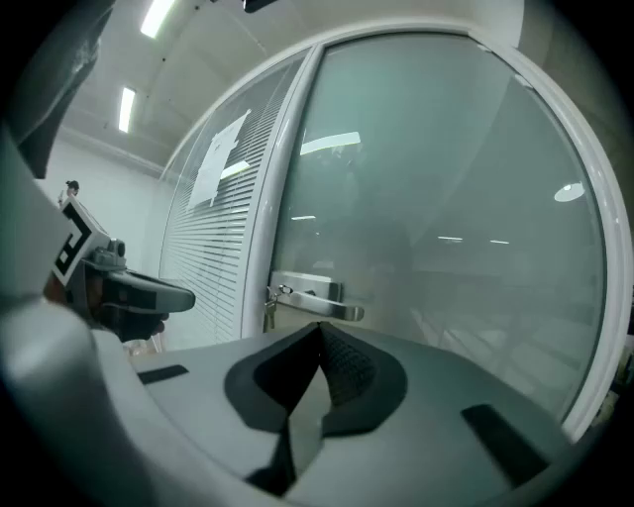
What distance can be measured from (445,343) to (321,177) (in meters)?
0.40

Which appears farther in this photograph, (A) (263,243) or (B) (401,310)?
(A) (263,243)

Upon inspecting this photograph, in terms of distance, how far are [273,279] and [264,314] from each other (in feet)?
0.29

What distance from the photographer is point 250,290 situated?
1.041 ft

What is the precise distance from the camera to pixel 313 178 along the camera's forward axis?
32.3cm

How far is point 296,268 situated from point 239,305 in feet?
0.57

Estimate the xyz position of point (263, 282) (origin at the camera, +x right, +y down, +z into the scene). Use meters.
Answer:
(-0.125, 0.074, 0.328)

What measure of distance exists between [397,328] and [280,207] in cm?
35.5

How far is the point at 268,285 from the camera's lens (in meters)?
0.33

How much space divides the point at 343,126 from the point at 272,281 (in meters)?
0.42

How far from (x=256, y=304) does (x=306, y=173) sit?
0.33 metres

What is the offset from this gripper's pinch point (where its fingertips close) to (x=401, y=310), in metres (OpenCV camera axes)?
(0.145, 0.045, 0.110)

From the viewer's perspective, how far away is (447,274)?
192 mm

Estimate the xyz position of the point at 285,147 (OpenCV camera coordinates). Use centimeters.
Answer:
(-8.4, -27.5, 34.6)

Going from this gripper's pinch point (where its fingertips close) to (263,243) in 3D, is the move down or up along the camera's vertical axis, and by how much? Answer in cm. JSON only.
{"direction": "up", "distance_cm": 7.0}

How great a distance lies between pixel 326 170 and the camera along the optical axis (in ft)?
1.02

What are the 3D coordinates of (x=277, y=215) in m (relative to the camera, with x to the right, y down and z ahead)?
(-0.096, -0.085, 0.349)

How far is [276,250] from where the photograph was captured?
0.35m

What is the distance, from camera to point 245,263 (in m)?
0.33

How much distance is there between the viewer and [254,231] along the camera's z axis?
0.34 metres

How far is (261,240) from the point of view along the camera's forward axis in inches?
12.87
